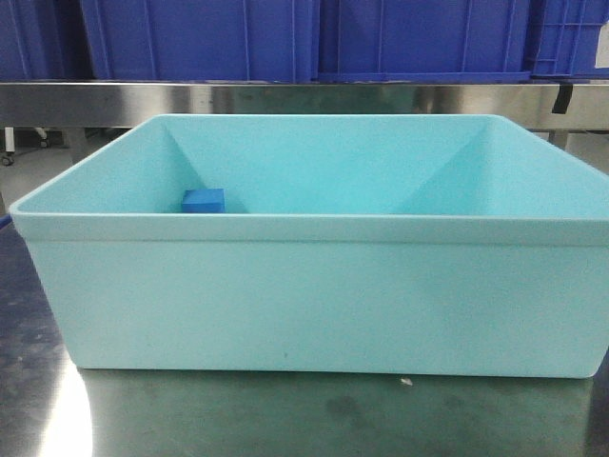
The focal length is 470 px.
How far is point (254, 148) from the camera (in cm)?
44.6
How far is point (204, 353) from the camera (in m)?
0.260
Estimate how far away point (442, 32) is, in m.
0.755
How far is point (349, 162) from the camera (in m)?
0.447
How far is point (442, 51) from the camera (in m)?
0.765
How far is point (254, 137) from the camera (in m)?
0.443
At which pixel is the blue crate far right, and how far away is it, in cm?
(565, 38), 76.3 cm
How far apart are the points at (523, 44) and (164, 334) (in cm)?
80.2
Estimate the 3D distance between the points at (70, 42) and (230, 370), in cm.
67.9
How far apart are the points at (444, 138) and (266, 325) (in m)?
0.276
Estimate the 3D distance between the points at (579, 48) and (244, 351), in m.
0.794
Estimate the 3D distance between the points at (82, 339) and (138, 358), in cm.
3.2
